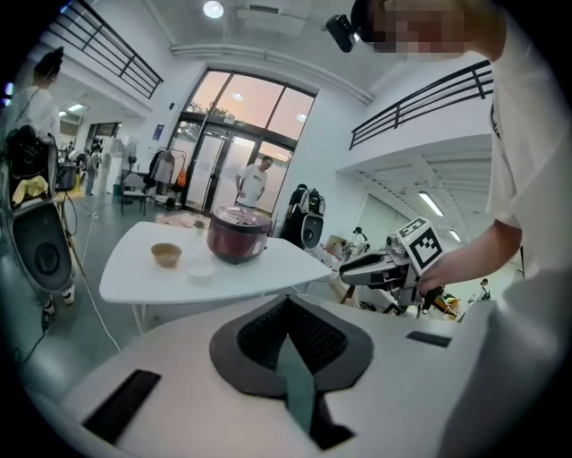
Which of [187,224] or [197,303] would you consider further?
[187,224]

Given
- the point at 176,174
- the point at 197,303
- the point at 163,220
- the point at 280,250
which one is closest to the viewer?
the point at 197,303

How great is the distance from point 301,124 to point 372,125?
183.0cm

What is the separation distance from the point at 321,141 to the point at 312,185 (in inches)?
47.19

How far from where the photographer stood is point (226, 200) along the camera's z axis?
11.252 feet

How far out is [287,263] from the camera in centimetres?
82.7

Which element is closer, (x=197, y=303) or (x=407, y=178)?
(x=197, y=303)

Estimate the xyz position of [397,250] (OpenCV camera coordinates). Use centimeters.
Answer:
(20.4, 3.9, 21.0)

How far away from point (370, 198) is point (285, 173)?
2623mm

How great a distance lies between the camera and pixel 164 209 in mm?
2670

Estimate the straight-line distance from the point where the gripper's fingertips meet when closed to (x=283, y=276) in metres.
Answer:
0.579

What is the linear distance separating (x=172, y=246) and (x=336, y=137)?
4.066 metres

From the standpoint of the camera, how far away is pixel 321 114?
2904 millimetres

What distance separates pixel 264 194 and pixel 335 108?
10.326 ft

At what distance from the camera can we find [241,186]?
2317mm

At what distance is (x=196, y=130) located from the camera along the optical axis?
2.795 metres

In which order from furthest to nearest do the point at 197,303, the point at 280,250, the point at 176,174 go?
the point at 176,174, the point at 280,250, the point at 197,303

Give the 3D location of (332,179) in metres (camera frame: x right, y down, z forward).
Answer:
(1.167, -1.305, 3.345)

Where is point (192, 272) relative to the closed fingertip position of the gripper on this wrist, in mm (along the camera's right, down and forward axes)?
(-308, 84, 256)

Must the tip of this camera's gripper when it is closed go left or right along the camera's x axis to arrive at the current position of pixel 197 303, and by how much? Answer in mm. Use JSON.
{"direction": "left", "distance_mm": 276}

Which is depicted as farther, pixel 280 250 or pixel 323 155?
pixel 323 155

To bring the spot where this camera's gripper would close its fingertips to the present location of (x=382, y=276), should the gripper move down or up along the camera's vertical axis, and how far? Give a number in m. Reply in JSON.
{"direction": "down", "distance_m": 0.034}

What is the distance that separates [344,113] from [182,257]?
464.7cm

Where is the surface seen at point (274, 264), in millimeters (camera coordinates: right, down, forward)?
(-73, 202, 753)

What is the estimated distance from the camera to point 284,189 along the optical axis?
327.8 cm

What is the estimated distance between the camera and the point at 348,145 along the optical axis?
3183 millimetres

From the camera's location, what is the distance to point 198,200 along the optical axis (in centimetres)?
328.3
